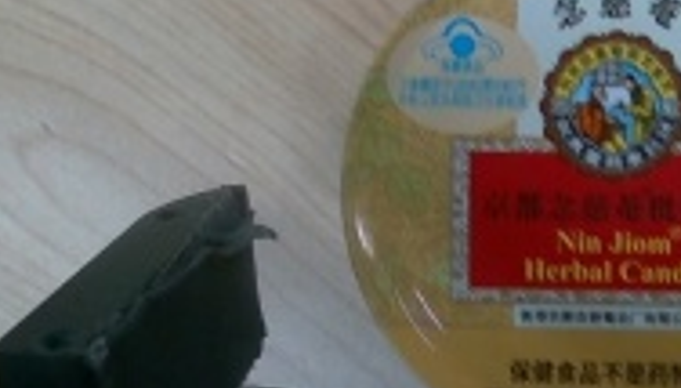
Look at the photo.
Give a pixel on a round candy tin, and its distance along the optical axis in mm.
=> column 617, row 186, 92 mm
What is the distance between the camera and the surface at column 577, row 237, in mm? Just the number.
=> 94
